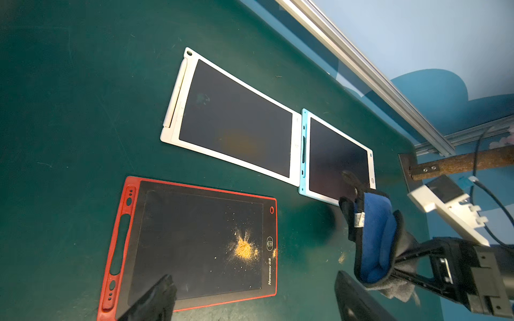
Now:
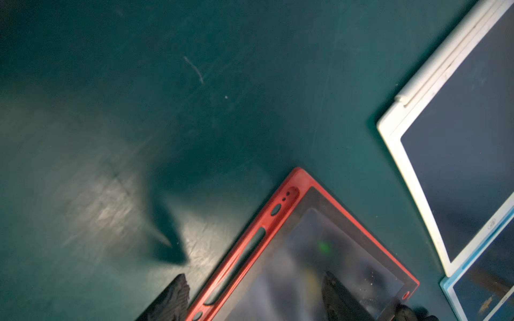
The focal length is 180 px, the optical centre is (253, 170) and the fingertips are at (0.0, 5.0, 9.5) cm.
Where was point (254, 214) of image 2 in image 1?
[117, 209]
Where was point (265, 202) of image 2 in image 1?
[119, 200]
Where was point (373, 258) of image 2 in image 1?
[220, 198]
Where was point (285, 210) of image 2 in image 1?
[133, 199]
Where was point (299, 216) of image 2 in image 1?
[143, 197]
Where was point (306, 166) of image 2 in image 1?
[133, 174]
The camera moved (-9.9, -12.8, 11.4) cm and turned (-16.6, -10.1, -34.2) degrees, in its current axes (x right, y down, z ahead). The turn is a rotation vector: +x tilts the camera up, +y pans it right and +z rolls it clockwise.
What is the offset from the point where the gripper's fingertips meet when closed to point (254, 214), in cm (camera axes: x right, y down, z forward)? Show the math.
Same point in image 1: (117, 209)
Lens distortion: small
Corrected for the turn = (117, 209) rotated by (16.6, 10.1, 34.2) degrees = (172, 89)
Shift in y = 89 − 214 = -125 px
Pixels from centre = 89 − 170 = -81 px
Depth = (focal length × move down − pixels from centre × move ahead) ÷ shift = (180 × (-12.8) − (-81) × 11.4) ÷ (-125) = (-2304 − (-923.4)) ÷ (-125) = -1380.6 ÷ (-125) = 11.0 cm
Right of the camera ≈ 0.0 cm
Down from the camera ≈ 2.5 cm
From the fingertips = (right, down, depth) − fingertips = (0.0, 2.5, 11.0) − (0.0, 5.0, 9.5) = (0.0, -2.5, 1.5) cm
Between the fingers? no
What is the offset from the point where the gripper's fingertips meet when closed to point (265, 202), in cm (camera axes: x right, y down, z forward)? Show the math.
Same point in image 1: (119, 200)
Lens distortion: small
Corrected for the turn = (119, 200) rotated by (16.6, 10.1, 34.2) degrees = (177, 82)
Shift in y = 82 − 202 = -120 px
Pixels from centre = 82 − 170 = -88 px
Depth = (focal length × move down − pixels from centre × move ahead) ÷ shift = (180 × (-12.8) − (-88) × 11.4) ÷ (-120) = (-2304 − (-1003.2)) ÷ (-120) = -1300.8 ÷ (-120) = 10.8 cm
Right of the camera = (x − centre x) × depth ÷ focal length = (265 − 253) × 10.8 ÷ 180 = 0.7 cm
Down from the camera = (y − centre y) × depth ÷ focal length = (202 − 170) × 10.8 ÷ 180 = 1.9 cm
From the fingertips = (right, down, depth) − fingertips = (0.7, 1.9, 10.8) − (0.0, 5.0, 9.5) = (0.7, -3.1, 1.3) cm
Between the fingers? no
